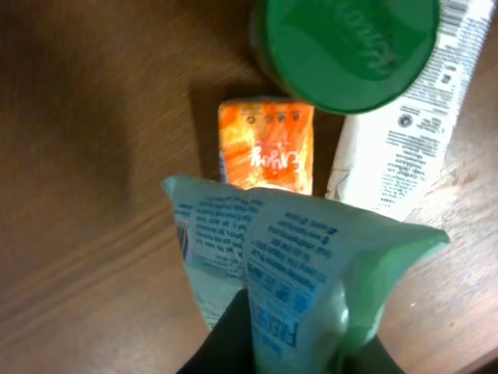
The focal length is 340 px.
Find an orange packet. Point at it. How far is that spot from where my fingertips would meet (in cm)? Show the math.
Where the fingertips would meet: pixel (287, 309), depth ≈ 9.5 cm
Orange packet: pixel (267, 138), depth ≈ 19.1 cm
Forward = object depth - fingertip depth = 19.1 - 9.5 = 9.6 cm
Right of the fingertips ≈ -1.2 cm
Down from the fingertips ≈ -6.1 cm
Straight-line distance = √(forward² + right² + down²) = √(9.6² + (-1.2)² + (-6.1)²) = 11.4 cm
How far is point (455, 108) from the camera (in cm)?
18.8
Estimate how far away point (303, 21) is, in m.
0.119
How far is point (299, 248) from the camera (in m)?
0.070
